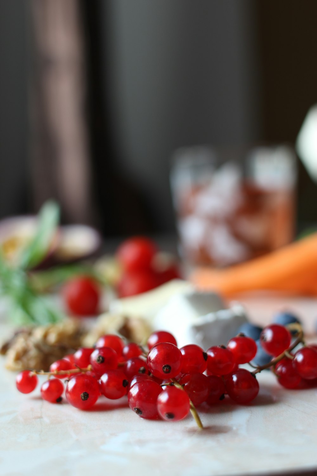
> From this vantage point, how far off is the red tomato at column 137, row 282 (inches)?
About 17.0 in.
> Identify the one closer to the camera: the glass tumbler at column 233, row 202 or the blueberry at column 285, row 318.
The blueberry.
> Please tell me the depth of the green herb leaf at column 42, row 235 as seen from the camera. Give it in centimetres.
About 40.4 cm.
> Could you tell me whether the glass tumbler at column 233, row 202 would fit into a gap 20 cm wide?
Yes.
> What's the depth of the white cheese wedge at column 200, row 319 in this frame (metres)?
About 0.320 m.
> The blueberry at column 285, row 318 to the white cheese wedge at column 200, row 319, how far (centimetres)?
About 3.9 cm.
